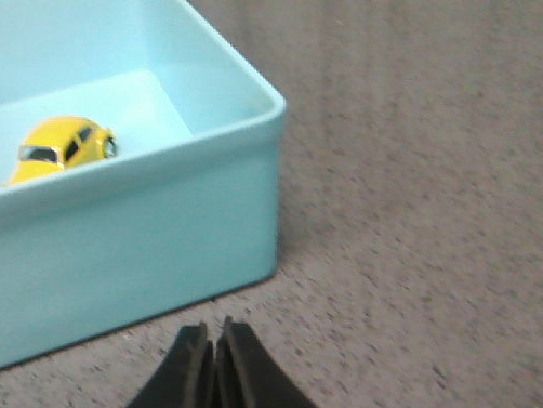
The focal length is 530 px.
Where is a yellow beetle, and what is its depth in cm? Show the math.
Pixel: (65, 141)
Edges: (19, 155), (108, 129)
Size in pixels = √((108 - 19)² + (155 - 129)²) = 93 px
Real size ≈ 6.6 cm
Distance = focal length · real size / size in pixels = 530 · 6.6 / 93 = 37.6 cm
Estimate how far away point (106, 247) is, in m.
0.239
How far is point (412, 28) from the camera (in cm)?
52.3
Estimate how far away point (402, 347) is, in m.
0.252
